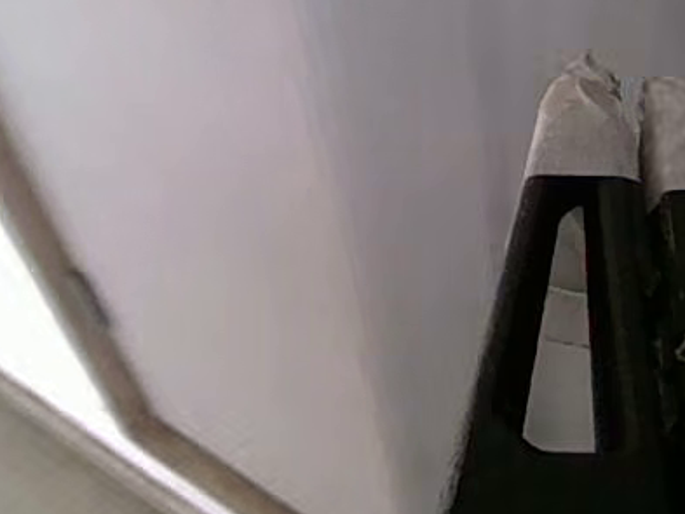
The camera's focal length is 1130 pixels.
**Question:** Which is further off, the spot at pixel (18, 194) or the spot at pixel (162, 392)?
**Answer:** the spot at pixel (162, 392)

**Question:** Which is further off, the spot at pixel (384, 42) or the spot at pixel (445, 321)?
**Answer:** the spot at pixel (445, 321)

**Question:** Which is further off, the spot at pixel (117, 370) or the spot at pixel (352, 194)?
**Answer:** the spot at pixel (117, 370)

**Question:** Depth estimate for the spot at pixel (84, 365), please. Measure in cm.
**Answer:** 121.2 cm

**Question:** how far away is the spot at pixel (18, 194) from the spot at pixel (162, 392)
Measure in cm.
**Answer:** 29.1 cm

